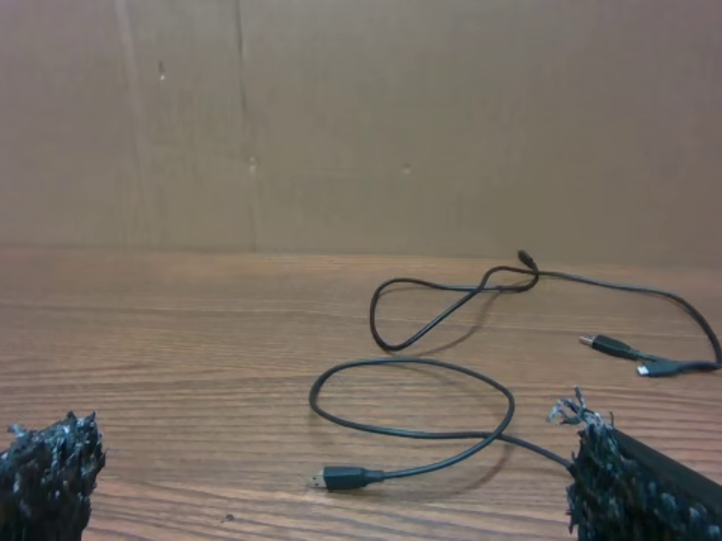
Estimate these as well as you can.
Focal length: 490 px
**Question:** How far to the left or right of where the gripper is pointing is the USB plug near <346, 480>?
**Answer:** 0.2 cm right

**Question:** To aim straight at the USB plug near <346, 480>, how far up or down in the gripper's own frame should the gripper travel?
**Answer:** 17.3 cm down

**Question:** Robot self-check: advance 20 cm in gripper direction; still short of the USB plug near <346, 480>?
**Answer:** No

